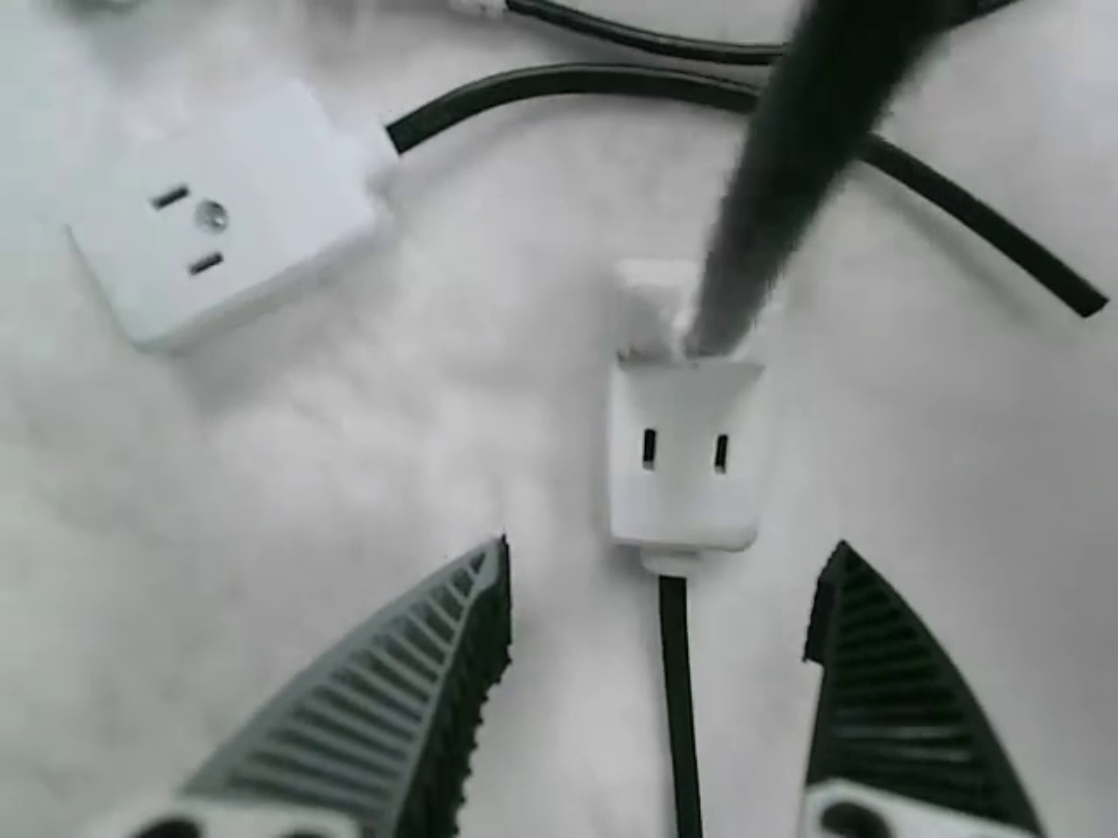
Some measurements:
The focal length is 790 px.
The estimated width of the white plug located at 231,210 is 30 mm.
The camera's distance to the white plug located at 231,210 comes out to 136 mm.
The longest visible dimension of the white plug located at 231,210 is 57 mm.
